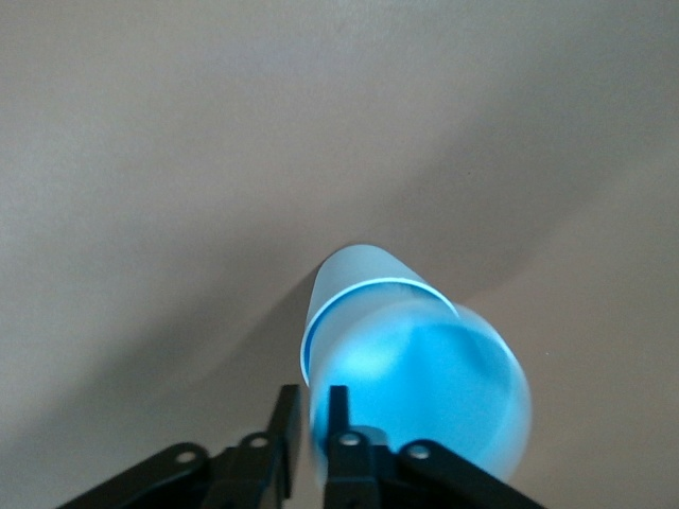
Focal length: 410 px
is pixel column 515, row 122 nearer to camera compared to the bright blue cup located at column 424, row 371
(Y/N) N
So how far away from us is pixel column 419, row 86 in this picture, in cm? roughly 23.5 cm
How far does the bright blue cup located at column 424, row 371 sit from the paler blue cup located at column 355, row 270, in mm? roughly 60 mm
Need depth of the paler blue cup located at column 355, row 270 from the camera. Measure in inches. roughly 8.2 in
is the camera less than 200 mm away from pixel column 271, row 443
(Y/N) Y
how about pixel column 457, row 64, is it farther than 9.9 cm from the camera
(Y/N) Y
